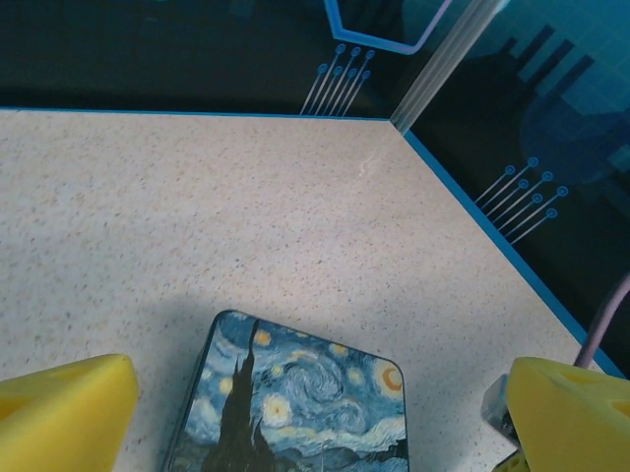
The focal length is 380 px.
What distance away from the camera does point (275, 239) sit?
47.9 centimetres

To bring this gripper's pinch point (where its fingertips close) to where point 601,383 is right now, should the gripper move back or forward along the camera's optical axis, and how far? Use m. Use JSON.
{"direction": "back", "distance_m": 0.020}

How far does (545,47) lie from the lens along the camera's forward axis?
65.6cm

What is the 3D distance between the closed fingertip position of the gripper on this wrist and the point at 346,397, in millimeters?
230

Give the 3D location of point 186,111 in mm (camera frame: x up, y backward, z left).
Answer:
(189, -582, 196)

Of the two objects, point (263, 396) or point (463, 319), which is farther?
point (463, 319)

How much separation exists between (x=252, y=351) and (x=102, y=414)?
0.217 meters

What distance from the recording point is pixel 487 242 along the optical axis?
705mm

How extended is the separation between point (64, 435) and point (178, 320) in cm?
30.6

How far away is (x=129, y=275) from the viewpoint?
0.366 m

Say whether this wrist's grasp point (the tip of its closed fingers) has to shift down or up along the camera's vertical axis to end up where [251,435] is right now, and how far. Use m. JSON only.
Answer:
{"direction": "down", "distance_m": 0.100}

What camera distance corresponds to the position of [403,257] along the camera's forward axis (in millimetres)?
568

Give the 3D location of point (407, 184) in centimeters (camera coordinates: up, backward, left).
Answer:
(9.5, -71.0, -17.1)

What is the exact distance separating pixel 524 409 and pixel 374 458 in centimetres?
23.2

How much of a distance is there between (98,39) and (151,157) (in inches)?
5.61

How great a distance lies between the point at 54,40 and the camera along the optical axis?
41.6cm

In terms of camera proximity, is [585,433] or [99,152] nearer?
[585,433]

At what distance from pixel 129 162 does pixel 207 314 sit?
214mm

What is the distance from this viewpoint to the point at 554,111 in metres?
0.663

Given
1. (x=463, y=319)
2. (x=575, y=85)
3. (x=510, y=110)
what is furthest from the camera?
(x=510, y=110)

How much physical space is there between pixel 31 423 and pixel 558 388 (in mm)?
95

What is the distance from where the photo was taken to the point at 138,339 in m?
0.334

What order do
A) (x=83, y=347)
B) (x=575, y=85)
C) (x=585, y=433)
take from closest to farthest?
(x=585, y=433)
(x=83, y=347)
(x=575, y=85)

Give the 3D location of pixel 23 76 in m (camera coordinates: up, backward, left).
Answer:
(0.180, -0.428, 0.329)

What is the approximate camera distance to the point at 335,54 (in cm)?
64.4

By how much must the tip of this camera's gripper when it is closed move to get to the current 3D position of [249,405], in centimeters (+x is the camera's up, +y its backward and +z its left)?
(-8.5, -17.4, 4.7)
